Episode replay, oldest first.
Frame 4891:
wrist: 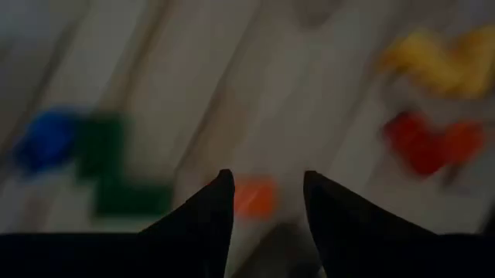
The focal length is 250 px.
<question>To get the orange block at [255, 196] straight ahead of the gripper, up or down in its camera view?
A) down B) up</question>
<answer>A)</answer>
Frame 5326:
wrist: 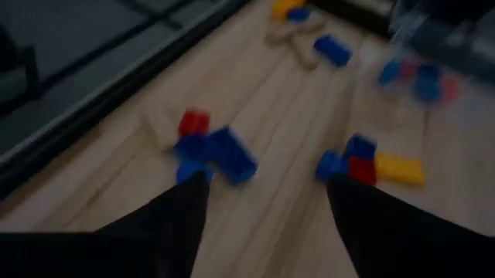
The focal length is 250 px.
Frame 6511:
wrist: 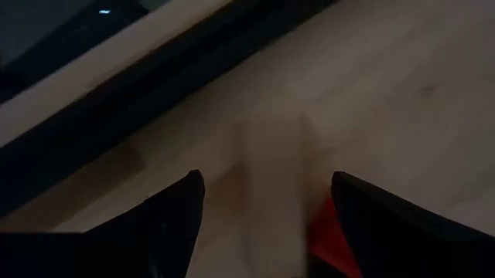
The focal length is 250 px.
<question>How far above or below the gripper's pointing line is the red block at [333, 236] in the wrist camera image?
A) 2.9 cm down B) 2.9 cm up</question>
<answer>A)</answer>
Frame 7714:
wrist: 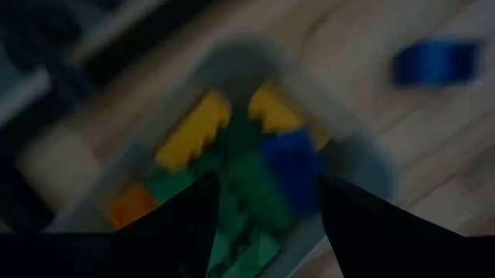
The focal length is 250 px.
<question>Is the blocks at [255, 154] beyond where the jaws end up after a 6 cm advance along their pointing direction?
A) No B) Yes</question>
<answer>B)</answer>
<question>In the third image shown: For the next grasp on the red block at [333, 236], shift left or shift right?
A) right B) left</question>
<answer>A)</answer>
